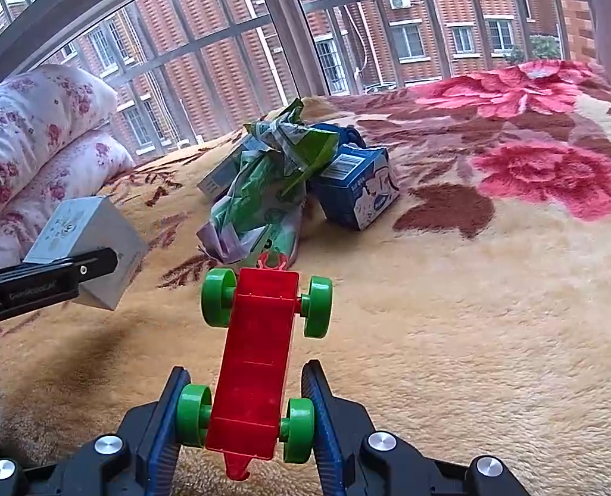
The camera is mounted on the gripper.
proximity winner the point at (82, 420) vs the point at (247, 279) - The point at (247, 279).
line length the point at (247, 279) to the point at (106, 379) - 18 centimeters.
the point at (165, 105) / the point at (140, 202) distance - 48 centimeters.
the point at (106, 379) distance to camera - 22 centimeters.
